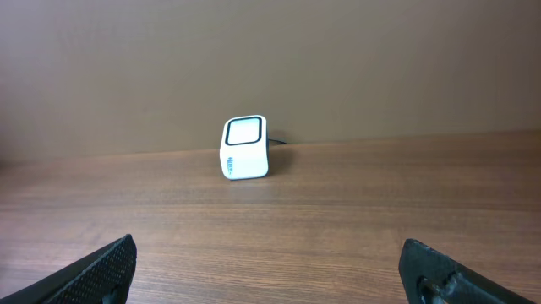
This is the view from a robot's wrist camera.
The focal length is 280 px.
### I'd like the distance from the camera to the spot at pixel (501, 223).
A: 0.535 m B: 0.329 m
B

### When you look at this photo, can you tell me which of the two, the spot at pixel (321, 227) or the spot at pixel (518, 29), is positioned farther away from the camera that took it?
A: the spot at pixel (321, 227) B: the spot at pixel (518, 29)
B

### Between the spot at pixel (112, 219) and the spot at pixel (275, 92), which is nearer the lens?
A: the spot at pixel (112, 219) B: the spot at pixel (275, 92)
A

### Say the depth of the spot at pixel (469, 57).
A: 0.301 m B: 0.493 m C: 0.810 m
B

